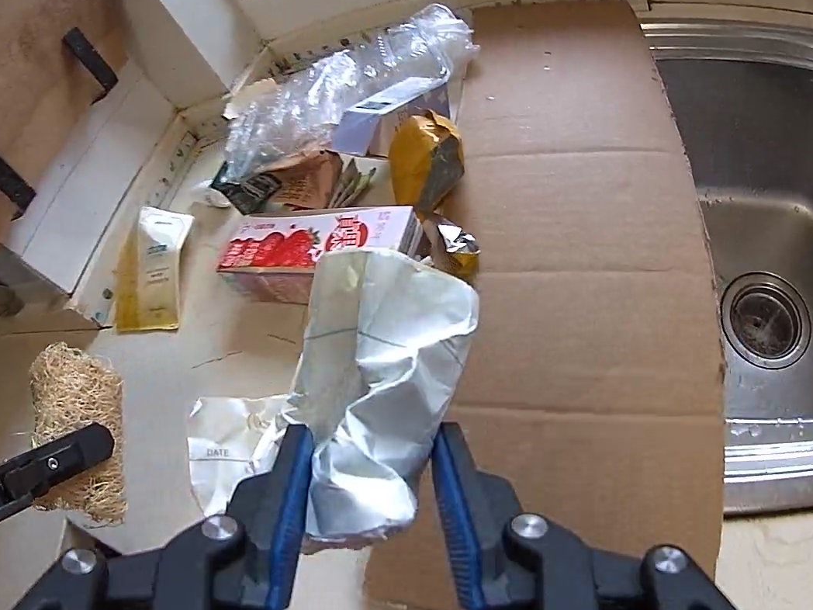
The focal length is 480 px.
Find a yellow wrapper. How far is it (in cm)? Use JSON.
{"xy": [428, 155], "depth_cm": 27.1}
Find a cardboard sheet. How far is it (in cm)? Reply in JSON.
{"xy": [592, 386], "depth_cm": 20.4}
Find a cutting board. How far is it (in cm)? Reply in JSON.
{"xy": [5, 74], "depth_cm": 25.6}
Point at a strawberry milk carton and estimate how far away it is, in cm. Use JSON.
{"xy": [268, 260], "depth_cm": 29.4}
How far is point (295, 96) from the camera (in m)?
0.313
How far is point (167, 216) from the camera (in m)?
0.387
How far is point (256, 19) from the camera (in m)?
0.474
